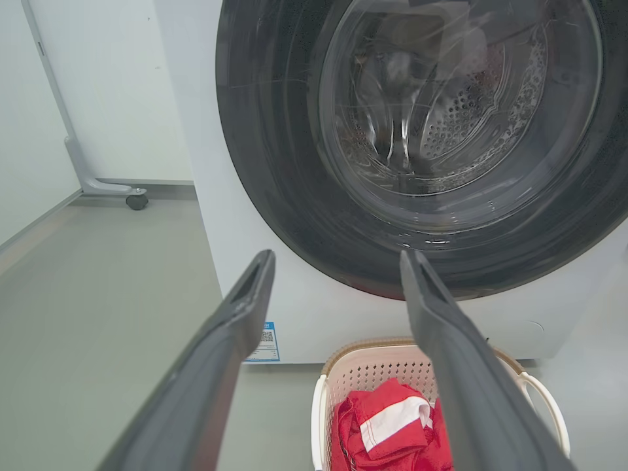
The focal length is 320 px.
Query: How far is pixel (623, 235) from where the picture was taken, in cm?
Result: 40.2 centimetres
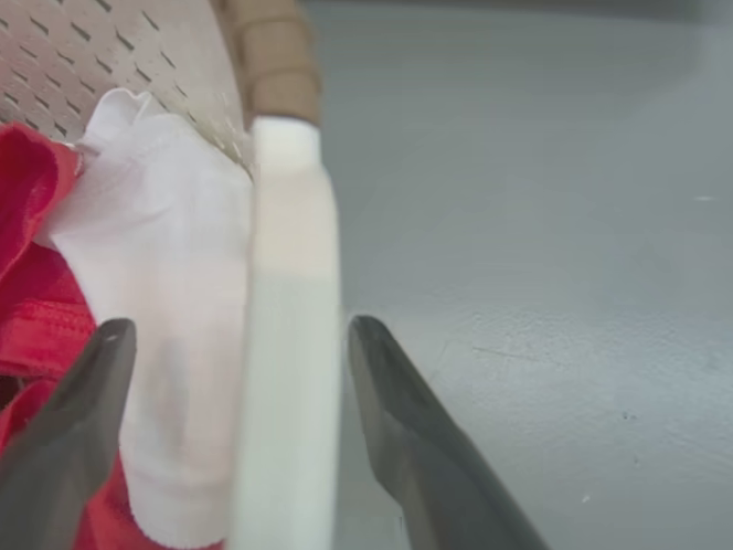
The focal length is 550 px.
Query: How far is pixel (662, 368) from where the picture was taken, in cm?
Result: 20.9 centimetres
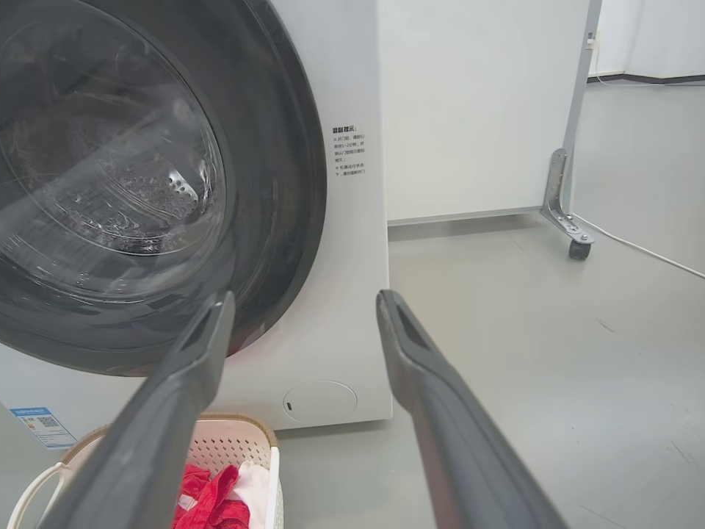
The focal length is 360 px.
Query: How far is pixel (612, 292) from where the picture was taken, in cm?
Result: 88.4 centimetres
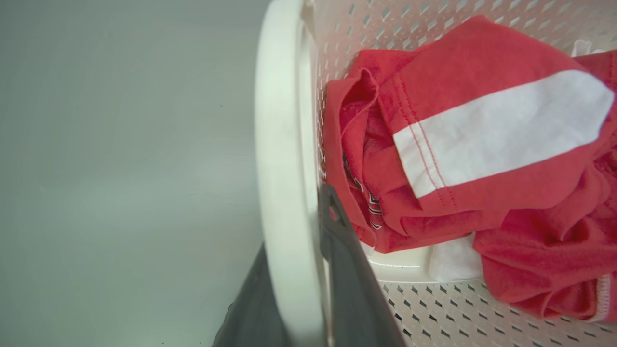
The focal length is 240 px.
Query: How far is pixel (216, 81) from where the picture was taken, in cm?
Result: 33.5 centimetres
